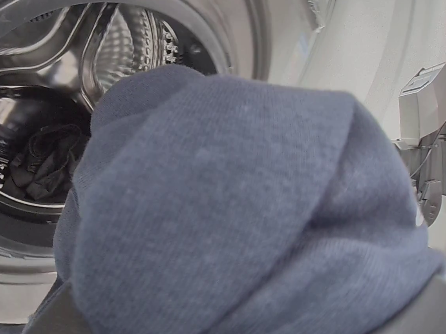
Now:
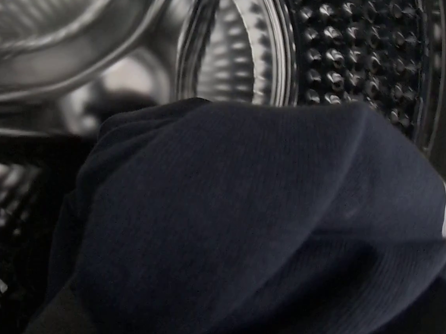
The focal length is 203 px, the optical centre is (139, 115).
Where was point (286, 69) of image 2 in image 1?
[153, 51]
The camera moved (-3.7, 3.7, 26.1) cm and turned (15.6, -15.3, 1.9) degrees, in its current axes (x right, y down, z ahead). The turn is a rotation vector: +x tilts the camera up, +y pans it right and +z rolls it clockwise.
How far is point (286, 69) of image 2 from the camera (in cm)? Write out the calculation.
In image 1: (153, 51)
Lens distortion: too large to triangulate
Estimated depth: about 24.7 cm
